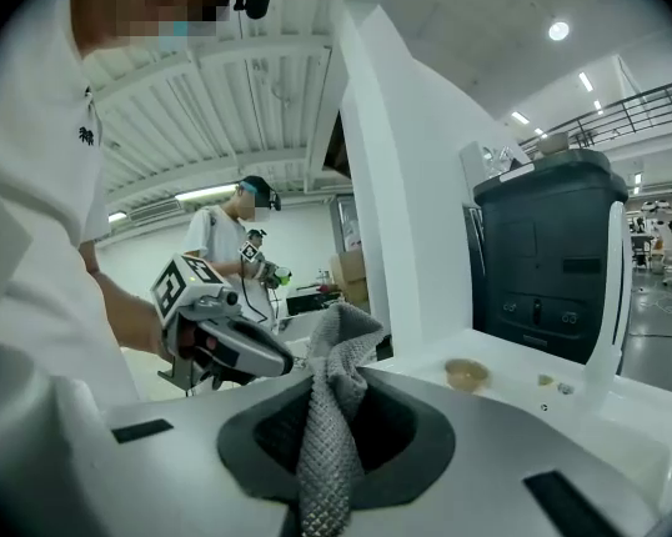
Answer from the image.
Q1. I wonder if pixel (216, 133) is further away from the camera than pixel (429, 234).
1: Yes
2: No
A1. 1

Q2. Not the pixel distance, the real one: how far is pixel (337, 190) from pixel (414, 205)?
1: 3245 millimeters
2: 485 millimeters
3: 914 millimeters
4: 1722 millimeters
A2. 1

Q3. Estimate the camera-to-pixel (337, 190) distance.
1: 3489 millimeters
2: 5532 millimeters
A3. 1

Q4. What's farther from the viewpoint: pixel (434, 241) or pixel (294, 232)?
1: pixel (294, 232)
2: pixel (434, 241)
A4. 1

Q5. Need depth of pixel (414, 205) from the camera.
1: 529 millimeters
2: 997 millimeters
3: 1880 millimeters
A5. 1

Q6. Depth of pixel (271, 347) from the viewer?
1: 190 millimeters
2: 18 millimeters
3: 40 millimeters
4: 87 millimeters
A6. 1

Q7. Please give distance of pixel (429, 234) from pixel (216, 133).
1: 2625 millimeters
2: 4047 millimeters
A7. 1

